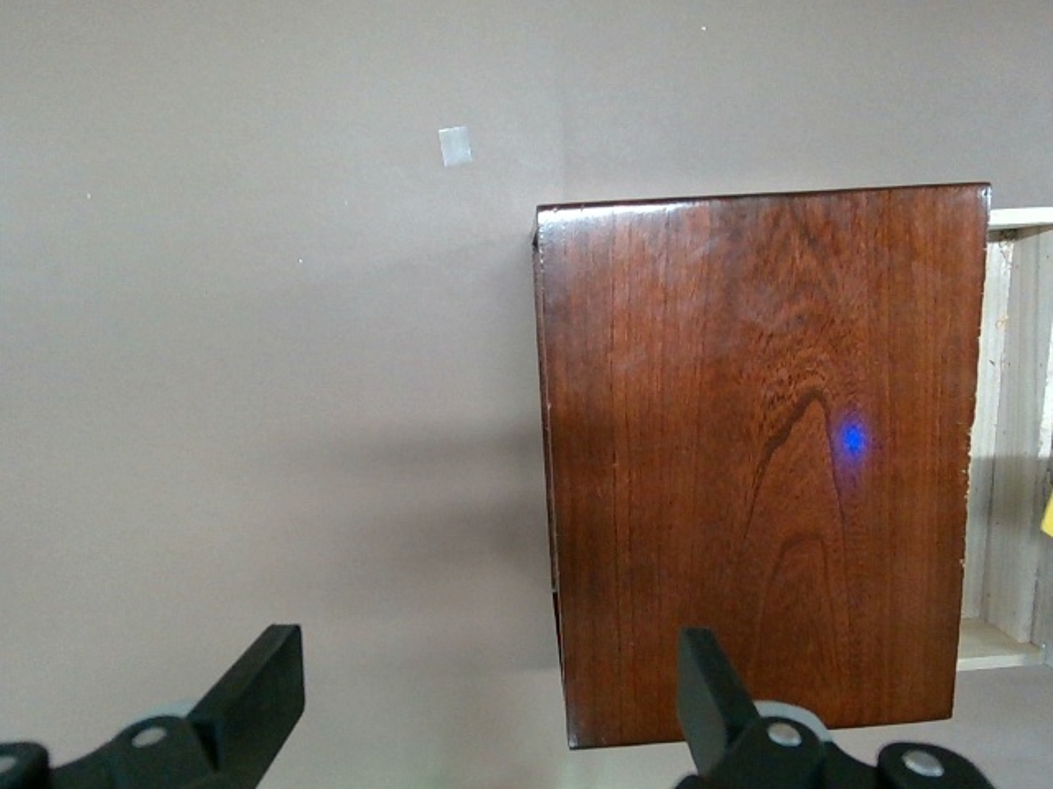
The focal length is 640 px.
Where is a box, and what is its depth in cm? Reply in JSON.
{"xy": [757, 459], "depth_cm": 38.0}
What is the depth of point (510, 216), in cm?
55.0
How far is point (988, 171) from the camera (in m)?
0.553
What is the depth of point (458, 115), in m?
0.534
